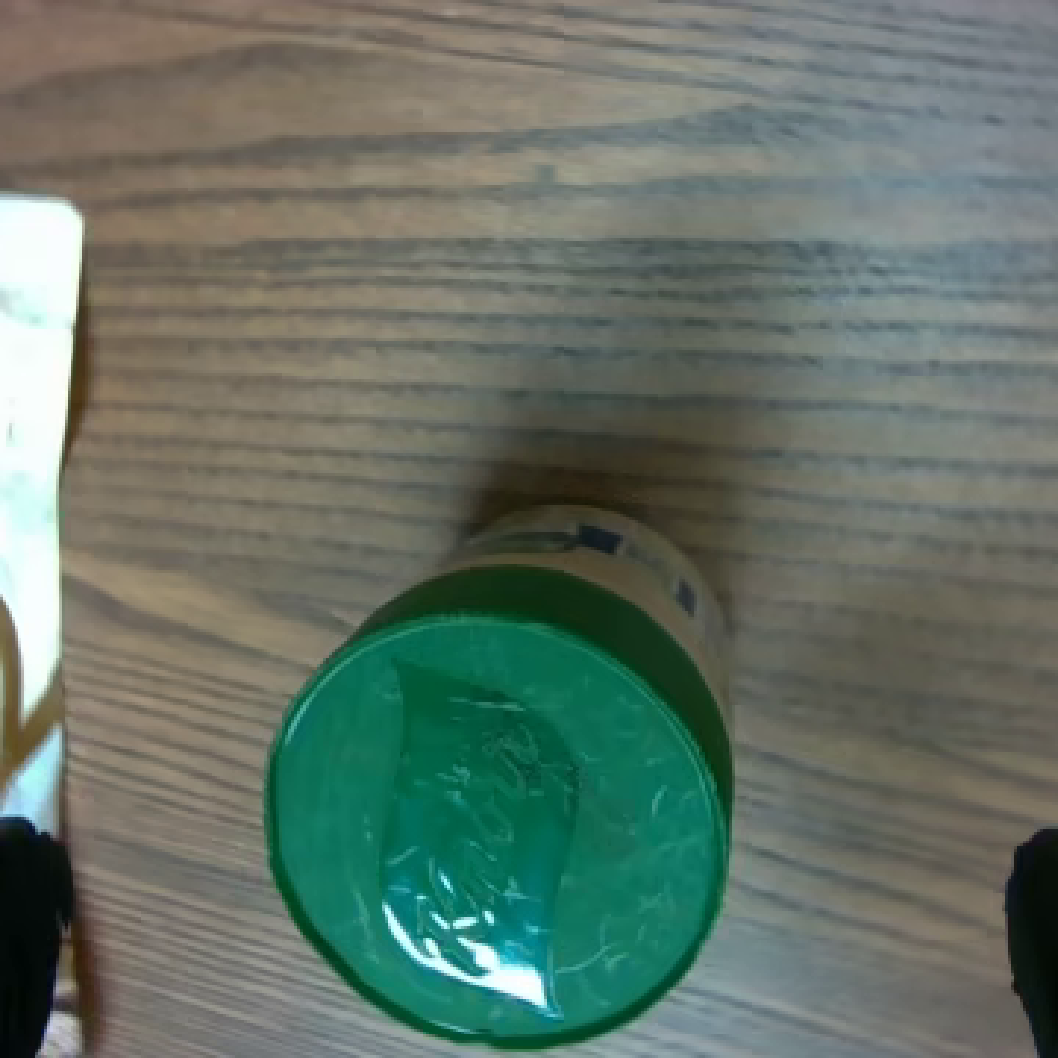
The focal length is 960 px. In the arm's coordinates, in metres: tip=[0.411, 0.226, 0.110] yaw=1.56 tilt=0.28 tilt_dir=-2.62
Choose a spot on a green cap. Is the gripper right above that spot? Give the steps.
Green cap: at (501, 765)
Where the gripper would land: (587, 756)
Gap right in the image ≈ -0.011 m
Gap up in the image ≈ -0.002 m
Image right, in the arm's axes = (cos(yaw), sin(yaw)) = (cos(1.56), sin(1.56)) = (0.011, 1.000)
Image up, in the arm's axes = (-sin(yaw), cos(yaw)) = (-1.000, 0.011)
Move = gap right * image right + gap up * image up = -0.011 * (0.011, 1.000) + (-0.002) * (-1.000, 0.011) = (0.002, -0.011) m
New position = tip + move = (0.411, 0.226) + (0.002, -0.011) = (0.413, 0.215) m
Distance to move = sqrt(0.002^2 + (-0.011)^2) = 0.011 m
Lined up (within 0.02 m)? 0.011 < 0.02, so yes
